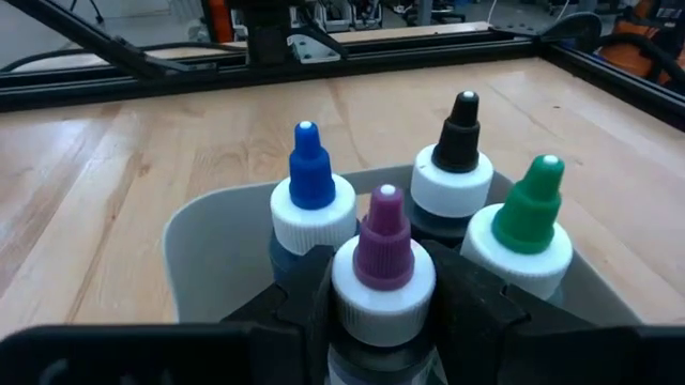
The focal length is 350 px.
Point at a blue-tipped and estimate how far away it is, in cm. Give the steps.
Pixel: (311, 197)
Opposite edges: (289, 165), (330, 165)
Span in pixels = 330 - 289 = 41 px
Physical span ≈ 1.1 cm
Depth = focal length · physical span / span in pixels = 350 · 1.1 / 41 = 9.4 cm
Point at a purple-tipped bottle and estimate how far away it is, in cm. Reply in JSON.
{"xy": [382, 280], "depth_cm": 7.9}
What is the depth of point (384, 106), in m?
0.350
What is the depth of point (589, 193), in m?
0.251
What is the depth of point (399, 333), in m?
0.081
